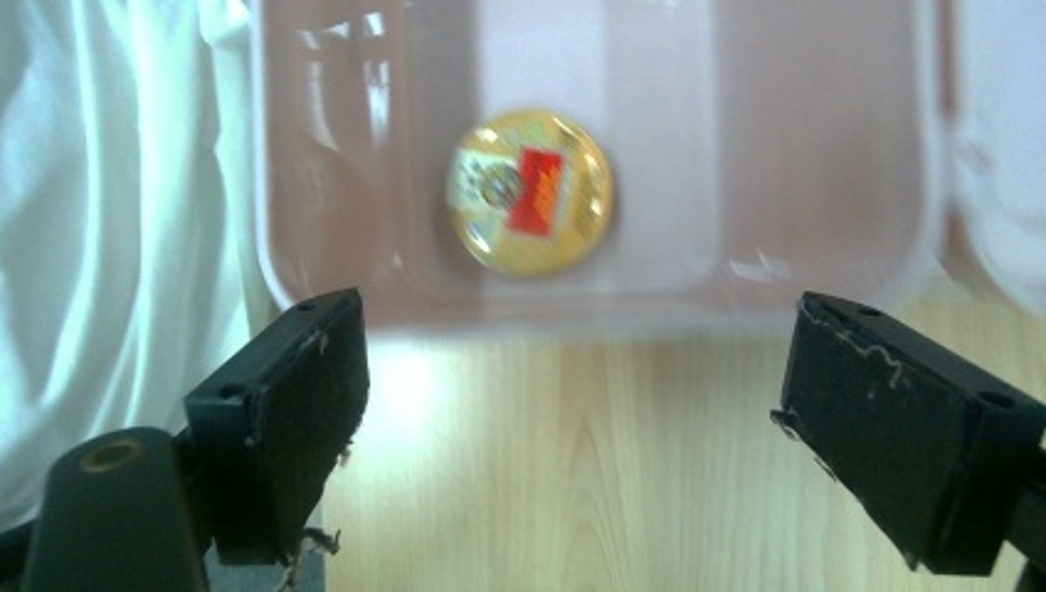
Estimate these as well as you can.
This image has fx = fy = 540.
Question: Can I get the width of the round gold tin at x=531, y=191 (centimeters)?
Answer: Around 7.2 cm across.

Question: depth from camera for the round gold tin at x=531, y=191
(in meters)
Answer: About 0.240 m from the camera.

